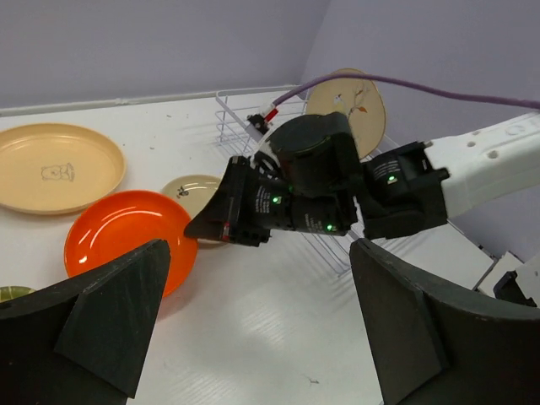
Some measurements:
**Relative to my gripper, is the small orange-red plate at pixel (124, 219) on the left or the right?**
From the hand's current position, the small orange-red plate at pixel (124, 219) is to the left.

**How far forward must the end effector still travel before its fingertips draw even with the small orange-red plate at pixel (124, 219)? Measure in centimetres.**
The remaining forward travel before the fingers are even with the small orange-red plate at pixel (124, 219) is 17.9 centimetres.

